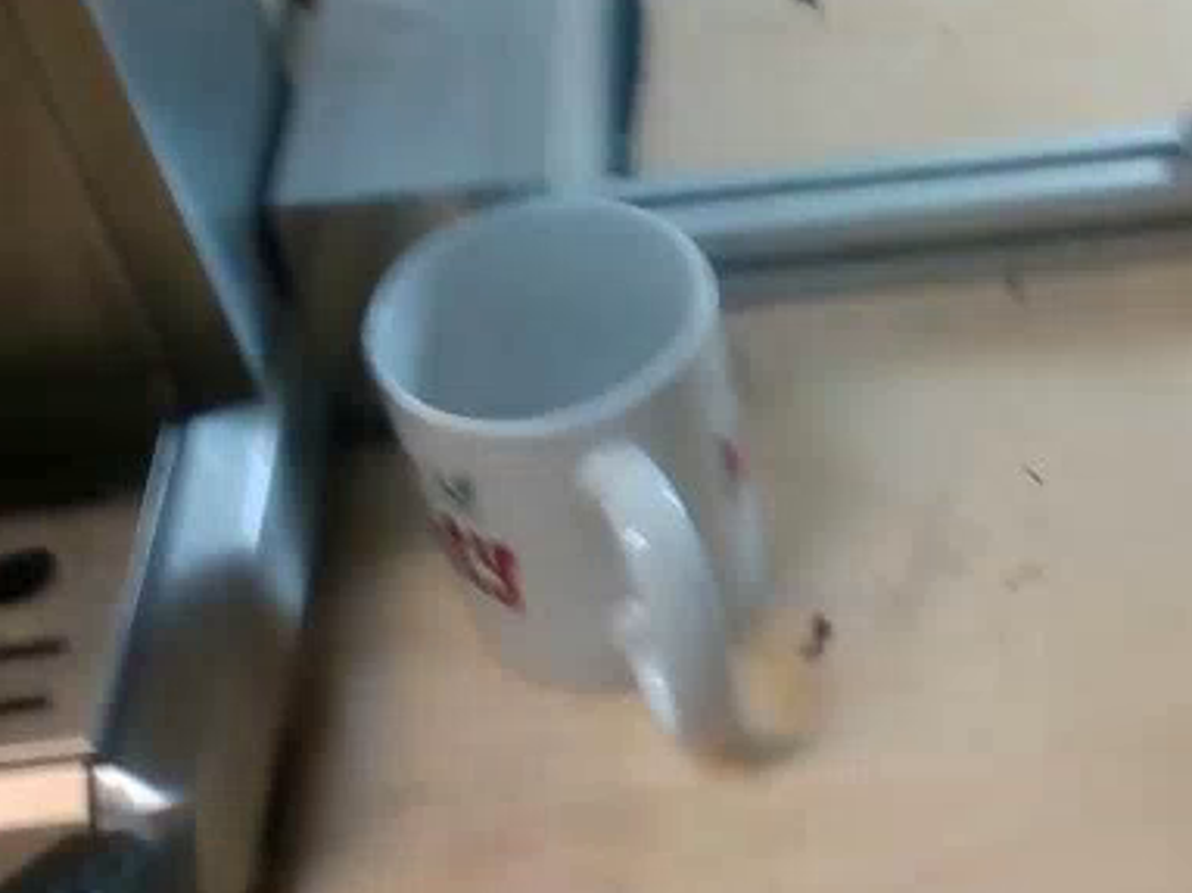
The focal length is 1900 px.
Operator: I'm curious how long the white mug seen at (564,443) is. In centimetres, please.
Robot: Somewhere around 12.3 centimetres.
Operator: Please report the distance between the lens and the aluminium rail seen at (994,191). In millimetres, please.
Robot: The camera is 557 millimetres from the aluminium rail seen at (994,191).
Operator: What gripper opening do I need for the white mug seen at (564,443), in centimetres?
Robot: It measures about 7.7 centimetres.
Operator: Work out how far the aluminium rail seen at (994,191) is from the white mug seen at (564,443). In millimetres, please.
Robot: The distance is about 195 millimetres.
